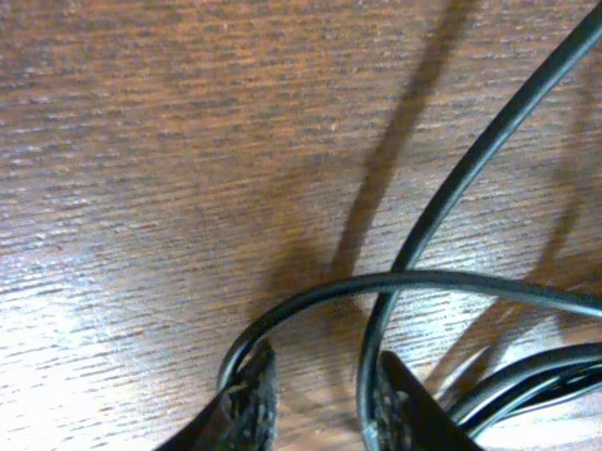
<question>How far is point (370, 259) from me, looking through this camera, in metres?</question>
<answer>The distance from the camera to point (370, 259) is 0.09 m.</answer>
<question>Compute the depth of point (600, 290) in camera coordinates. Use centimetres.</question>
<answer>The range from the camera to point (600, 290) is 10 cm.</answer>
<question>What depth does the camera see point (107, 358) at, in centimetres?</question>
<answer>From the lens, point (107, 358) is about 9 cm away.</answer>
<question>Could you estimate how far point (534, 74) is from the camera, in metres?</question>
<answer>The estimated depth of point (534, 74) from the camera is 0.08 m.</answer>
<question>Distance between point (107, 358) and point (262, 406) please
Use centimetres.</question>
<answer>The vector from point (107, 358) to point (262, 406) has a length of 4 cm.</answer>
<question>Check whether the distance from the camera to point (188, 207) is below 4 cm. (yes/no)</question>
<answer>no</answer>
